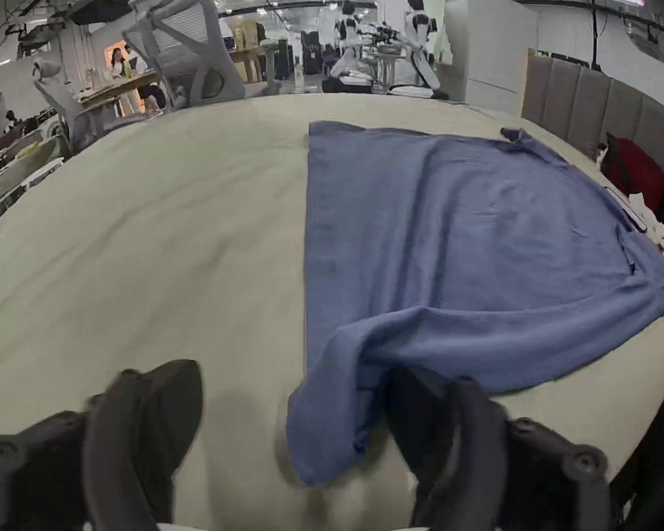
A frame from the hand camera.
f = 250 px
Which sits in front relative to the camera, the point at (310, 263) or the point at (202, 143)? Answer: the point at (310, 263)
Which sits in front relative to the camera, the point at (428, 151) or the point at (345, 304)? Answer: the point at (345, 304)
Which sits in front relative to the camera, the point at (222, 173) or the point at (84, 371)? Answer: the point at (84, 371)
